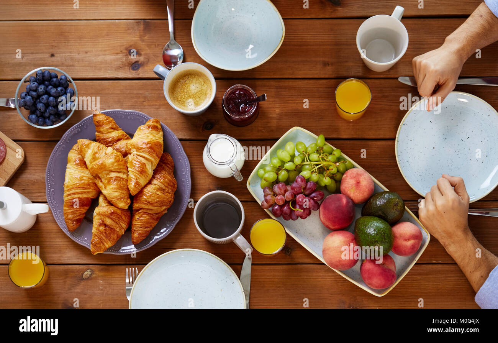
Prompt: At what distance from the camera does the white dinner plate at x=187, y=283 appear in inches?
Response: approximately 37.2 inches

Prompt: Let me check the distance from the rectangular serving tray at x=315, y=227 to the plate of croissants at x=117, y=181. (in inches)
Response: approximately 14.5 inches

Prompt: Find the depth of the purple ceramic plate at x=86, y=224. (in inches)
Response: approximately 37.8 inches

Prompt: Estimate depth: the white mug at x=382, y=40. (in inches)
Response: approximately 39.1 inches

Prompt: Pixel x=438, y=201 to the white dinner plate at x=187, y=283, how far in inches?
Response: approximately 18.5 inches

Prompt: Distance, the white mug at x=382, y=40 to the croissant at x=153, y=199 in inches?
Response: approximately 20.6 inches

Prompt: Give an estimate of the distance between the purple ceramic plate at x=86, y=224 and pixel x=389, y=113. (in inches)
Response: approximately 24.0 inches

